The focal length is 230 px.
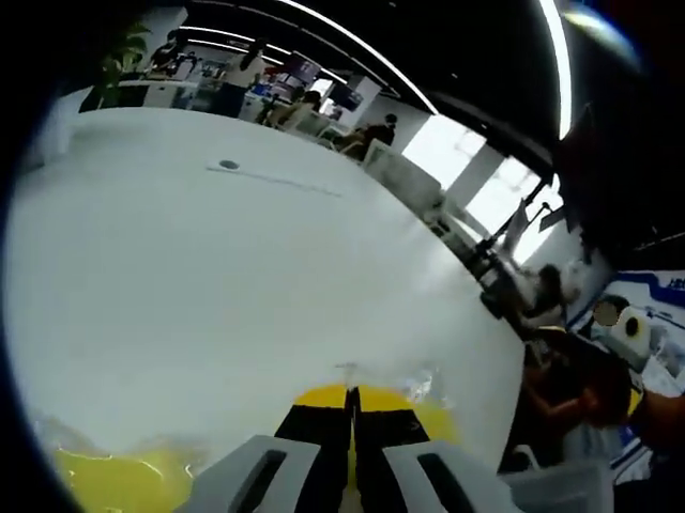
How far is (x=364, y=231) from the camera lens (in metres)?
0.419

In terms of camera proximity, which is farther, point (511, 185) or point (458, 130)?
point (458, 130)

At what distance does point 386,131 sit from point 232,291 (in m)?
3.221

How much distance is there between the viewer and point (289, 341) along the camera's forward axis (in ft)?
0.558

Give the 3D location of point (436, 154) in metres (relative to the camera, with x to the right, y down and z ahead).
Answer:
(1.821, -2.752, 4.246)

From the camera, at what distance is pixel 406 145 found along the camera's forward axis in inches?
182.21

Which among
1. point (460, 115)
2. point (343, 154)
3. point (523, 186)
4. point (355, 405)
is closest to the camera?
point (355, 405)

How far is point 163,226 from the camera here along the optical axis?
0.532 ft

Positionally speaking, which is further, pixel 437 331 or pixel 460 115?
pixel 460 115

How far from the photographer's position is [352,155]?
2.539 m

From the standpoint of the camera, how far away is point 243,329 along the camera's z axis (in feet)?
0.500

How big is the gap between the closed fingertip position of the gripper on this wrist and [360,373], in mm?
68

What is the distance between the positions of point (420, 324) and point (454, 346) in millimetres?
72

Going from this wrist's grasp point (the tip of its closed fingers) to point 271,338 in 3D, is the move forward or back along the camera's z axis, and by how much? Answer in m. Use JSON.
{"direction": "forward", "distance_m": 0.038}

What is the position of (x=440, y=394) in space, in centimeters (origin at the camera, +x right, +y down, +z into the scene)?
(9.5, 12.9, 21.4)

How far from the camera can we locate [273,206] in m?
0.302

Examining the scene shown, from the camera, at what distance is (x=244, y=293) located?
176mm

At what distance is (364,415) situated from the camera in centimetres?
7.8

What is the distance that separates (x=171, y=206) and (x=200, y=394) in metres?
0.207

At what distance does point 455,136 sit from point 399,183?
175.90 inches

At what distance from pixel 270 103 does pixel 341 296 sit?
11.243 ft

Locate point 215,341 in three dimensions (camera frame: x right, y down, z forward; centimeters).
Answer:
(-9.6, 4.4, 13.2)

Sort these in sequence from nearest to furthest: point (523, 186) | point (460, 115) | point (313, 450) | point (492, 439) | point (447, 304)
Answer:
1. point (313, 450)
2. point (492, 439)
3. point (447, 304)
4. point (523, 186)
5. point (460, 115)

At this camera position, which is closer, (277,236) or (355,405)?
(355,405)

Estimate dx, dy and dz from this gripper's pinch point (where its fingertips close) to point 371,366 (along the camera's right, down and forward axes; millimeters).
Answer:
(19, 30, 73)

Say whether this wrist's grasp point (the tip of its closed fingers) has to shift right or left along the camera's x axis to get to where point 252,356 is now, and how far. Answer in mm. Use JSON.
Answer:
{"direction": "left", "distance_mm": 69}

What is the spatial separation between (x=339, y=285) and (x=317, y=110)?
2.670 metres
